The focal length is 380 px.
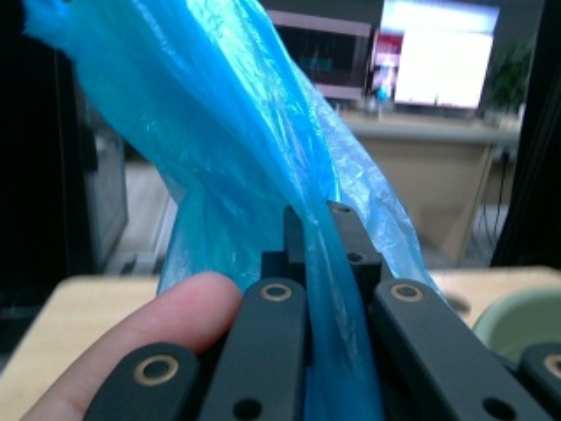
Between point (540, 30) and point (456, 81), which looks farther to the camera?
point (456, 81)

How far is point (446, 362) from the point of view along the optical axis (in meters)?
0.055

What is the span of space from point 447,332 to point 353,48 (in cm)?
215.8

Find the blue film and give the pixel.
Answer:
(263, 149)

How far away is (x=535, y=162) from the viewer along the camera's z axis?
139.2cm

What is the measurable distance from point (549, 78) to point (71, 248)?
179.6cm

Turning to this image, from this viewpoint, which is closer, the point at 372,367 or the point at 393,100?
the point at 372,367

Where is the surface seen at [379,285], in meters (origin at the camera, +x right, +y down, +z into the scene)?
(0.020, 0.015, 0.076)

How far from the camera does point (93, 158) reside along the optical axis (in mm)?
1358

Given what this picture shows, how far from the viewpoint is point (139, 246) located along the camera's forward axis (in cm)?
191.9

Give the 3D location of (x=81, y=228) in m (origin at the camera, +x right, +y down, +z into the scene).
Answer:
(-0.695, 0.064, 1.324)

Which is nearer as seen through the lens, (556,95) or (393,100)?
(556,95)

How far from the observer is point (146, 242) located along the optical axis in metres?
1.964

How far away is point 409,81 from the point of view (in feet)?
6.706

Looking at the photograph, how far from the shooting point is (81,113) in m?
1.228

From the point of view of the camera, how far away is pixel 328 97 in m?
2.017

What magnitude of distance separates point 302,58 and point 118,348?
6.707 ft

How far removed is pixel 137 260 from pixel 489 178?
1775 millimetres
